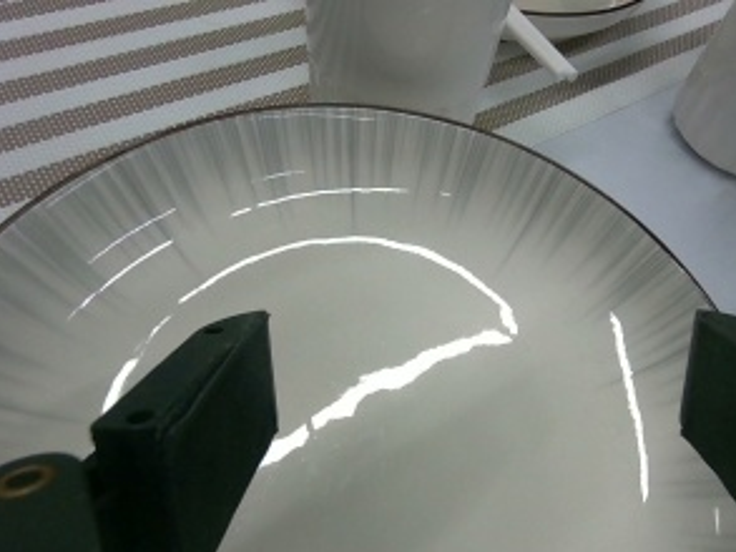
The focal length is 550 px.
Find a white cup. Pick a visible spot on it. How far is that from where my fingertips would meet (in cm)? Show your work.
Where the fingertips would meet: at (483, 337), depth ≈ 11.4 cm
White cup: at (403, 53), depth ≈ 15.6 cm
Forward = object depth − fingertip depth = 15.6 − 11.4 = 4.2 cm
Right of the fingertips ≈ -1.9 cm
Down from the fingertips ≈ -7.9 cm
Distance = √(forward² + right² + down²) = √(4.2² + (-1.9)² + (-7.9)²) = 9.1 cm
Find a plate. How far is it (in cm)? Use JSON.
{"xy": [483, 472], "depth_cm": 14.0}
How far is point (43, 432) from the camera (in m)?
0.116
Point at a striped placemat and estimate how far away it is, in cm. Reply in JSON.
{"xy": [46, 81], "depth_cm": 19.5}
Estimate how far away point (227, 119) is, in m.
0.143
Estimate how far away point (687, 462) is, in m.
0.134
